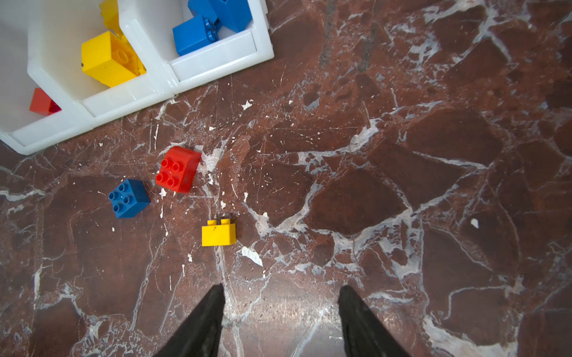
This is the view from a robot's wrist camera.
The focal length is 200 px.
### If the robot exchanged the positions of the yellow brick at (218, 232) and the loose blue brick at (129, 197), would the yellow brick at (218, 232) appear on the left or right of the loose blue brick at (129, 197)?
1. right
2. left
2.

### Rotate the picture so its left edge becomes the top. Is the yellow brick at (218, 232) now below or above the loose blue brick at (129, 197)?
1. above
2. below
2.

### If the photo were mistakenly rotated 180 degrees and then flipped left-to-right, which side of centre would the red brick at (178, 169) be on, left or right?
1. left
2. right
1.

